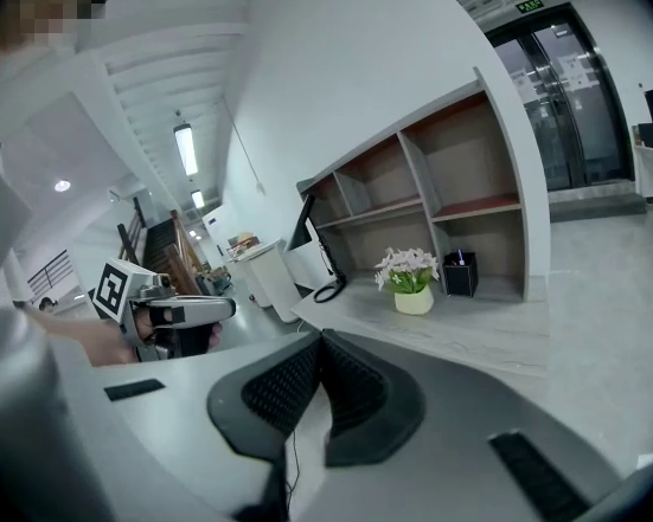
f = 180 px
**Question:** Find the depth of the surface at (351, 239). I need it in meters.
**Answer:** About 1.0 metres

**Question:** Find the depth of the surface at (317, 302). I need it in meters.
**Answer:** About 0.9 metres

**Question:** Find the depth of the surface at (258, 296). I need it in meters.
**Answer:** About 2.1 metres

**Question:** Find the depth of the surface at (286, 167). I need it in meters.
**Answer:** About 1.2 metres

**Question:** Find the depth of the surface at (349, 192). I need it in meters.
**Answer:** About 0.7 metres

**Question:** Find the depth of the surface at (253, 281). I need it in meters.
**Answer:** About 2.0 metres

**Question:** How far away does the surface at (186, 137) sit from the point where this was shot? I need it in meters.
**Answer:** About 1.4 metres

